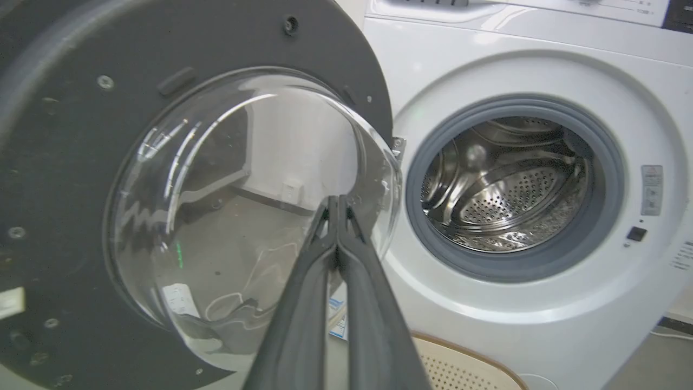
[request] Give me the direct distance from the surface at 555,186 to the surface at 536,59.
[reply] 45.5 cm.
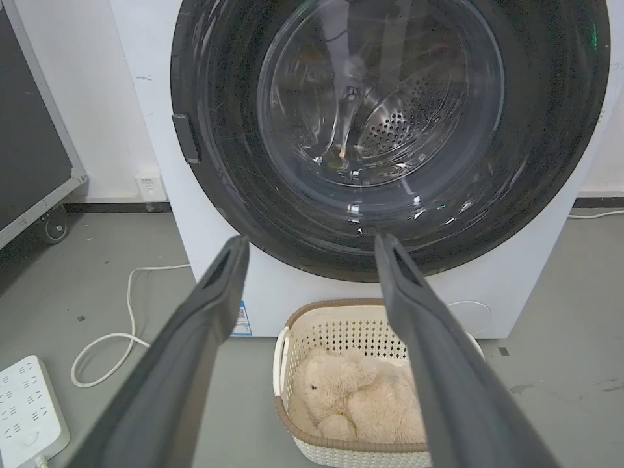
[request] Give me the direct distance from the surface at 581,390 to the surface at 519,156.
[reply] 50.4 cm.
